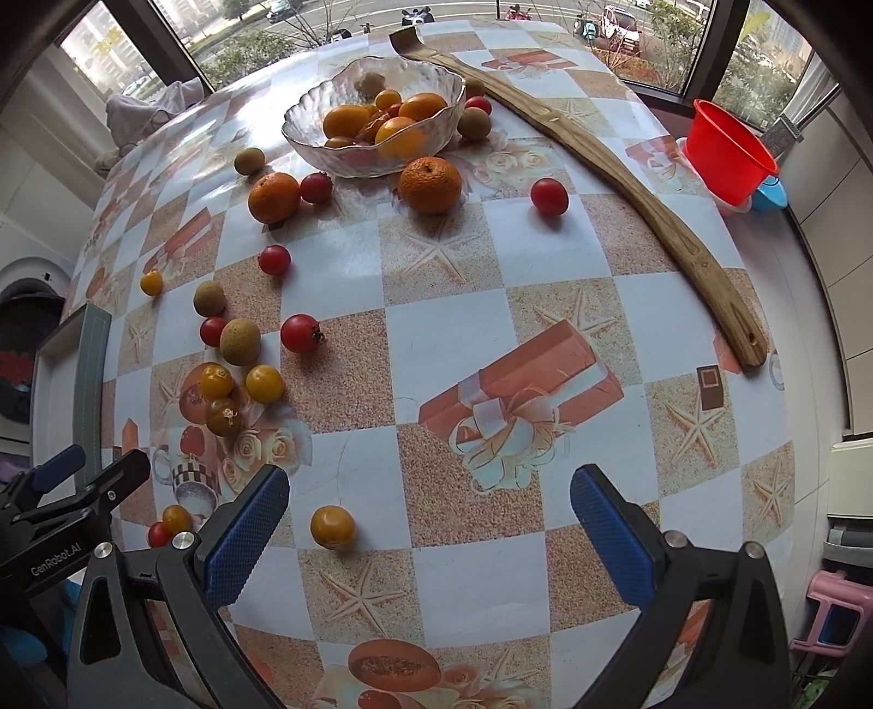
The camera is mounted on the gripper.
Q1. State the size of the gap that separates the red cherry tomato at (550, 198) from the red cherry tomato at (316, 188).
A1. Approximately 12.8 cm.

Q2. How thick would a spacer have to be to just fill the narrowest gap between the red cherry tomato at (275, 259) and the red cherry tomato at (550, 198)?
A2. Approximately 15.0 cm.

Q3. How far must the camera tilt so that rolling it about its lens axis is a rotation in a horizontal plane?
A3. Approximately 17°.

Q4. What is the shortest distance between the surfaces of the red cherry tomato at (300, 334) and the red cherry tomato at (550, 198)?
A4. Approximately 14.1 cm.

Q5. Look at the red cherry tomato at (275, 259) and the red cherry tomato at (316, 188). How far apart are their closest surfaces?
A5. Approximately 4.0 cm.

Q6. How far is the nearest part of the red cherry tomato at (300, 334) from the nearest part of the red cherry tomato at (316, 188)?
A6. Approximately 8.9 cm.

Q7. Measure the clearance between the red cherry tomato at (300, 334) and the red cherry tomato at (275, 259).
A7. Approximately 4.1 cm.

